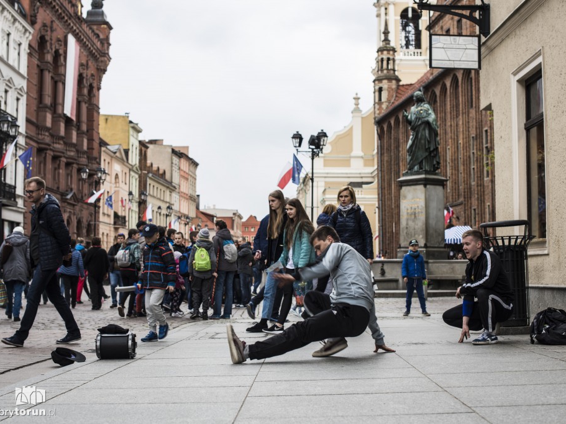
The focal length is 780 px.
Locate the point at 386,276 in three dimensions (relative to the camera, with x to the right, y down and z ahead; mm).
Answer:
(3285, 2059, 24987)

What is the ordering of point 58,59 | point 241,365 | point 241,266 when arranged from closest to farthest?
point 241,365 < point 241,266 < point 58,59

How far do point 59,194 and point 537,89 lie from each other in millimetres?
47645

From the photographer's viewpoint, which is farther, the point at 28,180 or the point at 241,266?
the point at 241,266

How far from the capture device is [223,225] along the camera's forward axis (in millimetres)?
15419

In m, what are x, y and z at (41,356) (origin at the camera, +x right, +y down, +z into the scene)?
(-2.71, 1.62, 8.76)

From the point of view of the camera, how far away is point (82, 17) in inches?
2385

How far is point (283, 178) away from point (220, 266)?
1537 cm

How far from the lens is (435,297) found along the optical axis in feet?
77.1

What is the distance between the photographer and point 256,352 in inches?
292

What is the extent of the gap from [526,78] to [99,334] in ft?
27.1

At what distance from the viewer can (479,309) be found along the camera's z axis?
9.16 metres

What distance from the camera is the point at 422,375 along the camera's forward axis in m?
6.61

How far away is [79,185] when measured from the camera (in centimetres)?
6163

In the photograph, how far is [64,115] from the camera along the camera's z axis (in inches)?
2222

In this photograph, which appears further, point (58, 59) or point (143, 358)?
point (58, 59)

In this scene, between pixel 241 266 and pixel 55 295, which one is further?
pixel 241 266

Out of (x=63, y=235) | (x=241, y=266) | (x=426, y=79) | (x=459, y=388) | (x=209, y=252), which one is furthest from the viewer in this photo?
(x=426, y=79)

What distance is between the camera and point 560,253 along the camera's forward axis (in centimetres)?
1116

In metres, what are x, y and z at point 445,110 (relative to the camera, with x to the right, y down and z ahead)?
(12.41, -7.75, 60.10)

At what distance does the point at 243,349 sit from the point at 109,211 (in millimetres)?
69288

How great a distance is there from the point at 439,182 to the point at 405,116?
9.68ft

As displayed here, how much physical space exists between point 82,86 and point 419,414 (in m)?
62.0
